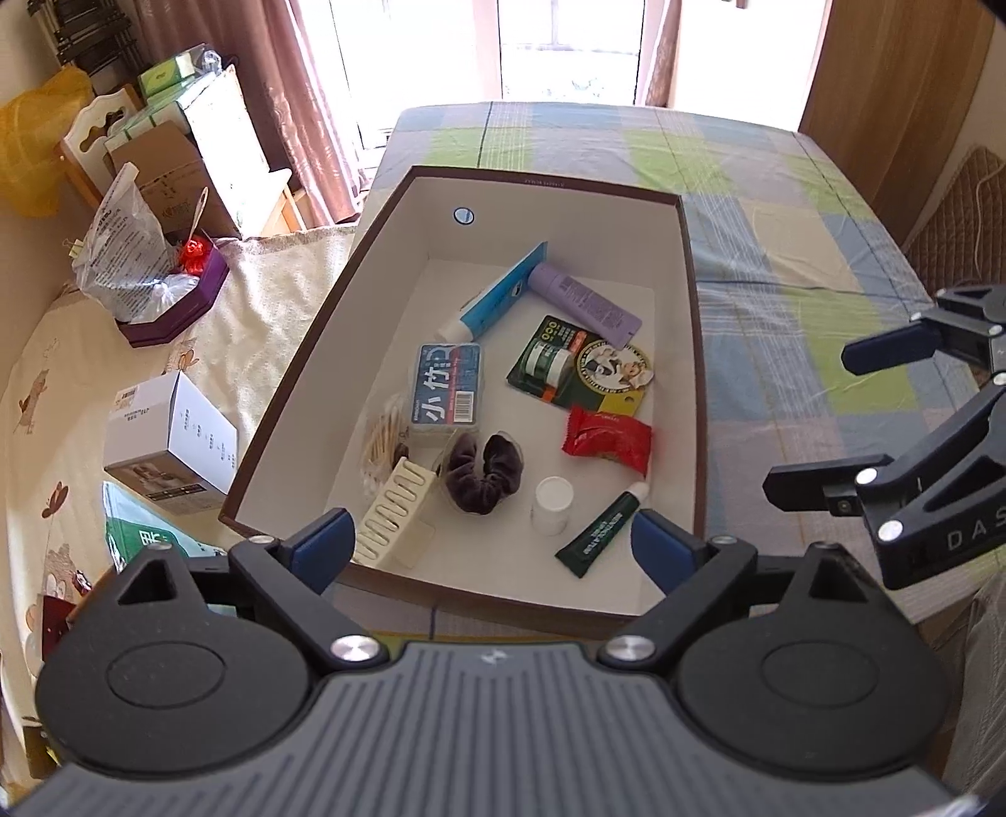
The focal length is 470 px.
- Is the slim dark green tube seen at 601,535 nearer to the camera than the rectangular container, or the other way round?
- The rectangular container.
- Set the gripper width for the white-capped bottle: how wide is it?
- 1.0 in.
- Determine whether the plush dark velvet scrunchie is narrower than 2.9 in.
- Yes.
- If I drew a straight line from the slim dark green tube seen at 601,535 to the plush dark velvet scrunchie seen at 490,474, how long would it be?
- 3.5 in.
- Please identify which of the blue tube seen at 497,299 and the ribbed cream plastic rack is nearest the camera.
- The ribbed cream plastic rack.
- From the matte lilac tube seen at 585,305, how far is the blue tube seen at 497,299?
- 3.2 in.
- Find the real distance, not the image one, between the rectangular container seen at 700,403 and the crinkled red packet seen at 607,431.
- 3.6 in.
